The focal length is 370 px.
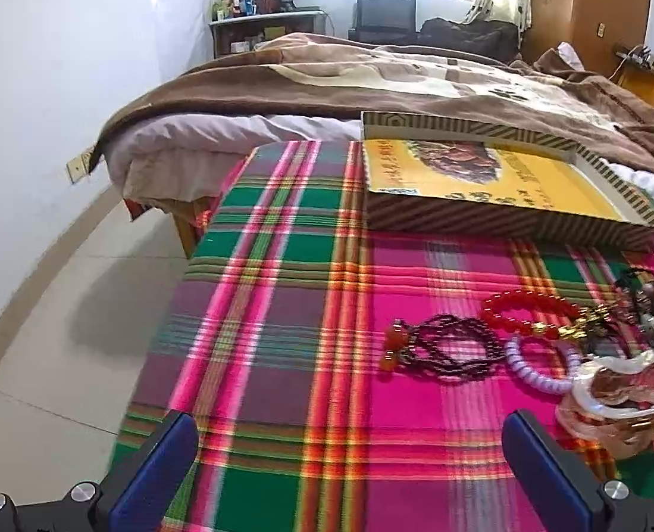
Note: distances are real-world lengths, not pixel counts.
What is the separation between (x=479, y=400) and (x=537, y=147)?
16.74 inches

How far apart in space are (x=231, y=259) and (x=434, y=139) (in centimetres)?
33.0

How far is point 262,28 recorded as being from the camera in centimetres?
215.7

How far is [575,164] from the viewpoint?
436 mm

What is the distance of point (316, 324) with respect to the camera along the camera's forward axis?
0.722 feet

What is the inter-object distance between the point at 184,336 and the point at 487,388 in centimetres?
18.3

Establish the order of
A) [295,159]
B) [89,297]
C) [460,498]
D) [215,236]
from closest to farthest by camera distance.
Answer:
[460,498] → [215,236] → [295,159] → [89,297]

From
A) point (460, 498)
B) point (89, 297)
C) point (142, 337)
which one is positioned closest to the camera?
point (460, 498)

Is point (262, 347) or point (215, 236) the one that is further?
point (215, 236)

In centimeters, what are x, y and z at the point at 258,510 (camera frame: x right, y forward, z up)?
(-3.3, 13.5, -10.7)

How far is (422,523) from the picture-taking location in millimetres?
127

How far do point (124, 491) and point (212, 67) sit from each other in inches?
40.31

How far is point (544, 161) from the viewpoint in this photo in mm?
432

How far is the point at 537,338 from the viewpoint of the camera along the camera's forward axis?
206 millimetres

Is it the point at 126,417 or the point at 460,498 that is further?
the point at 126,417

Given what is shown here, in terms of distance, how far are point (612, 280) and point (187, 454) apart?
0.332 meters

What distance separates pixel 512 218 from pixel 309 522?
26.5cm

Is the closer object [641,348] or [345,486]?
[345,486]

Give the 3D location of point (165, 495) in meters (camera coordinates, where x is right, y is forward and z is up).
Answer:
(-0.045, 0.078, -0.060)

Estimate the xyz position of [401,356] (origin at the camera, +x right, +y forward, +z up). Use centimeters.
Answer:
(4.1, 19.5, -5.0)

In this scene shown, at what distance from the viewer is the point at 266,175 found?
38.1cm

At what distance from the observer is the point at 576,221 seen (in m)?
0.267

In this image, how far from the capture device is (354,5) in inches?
86.80
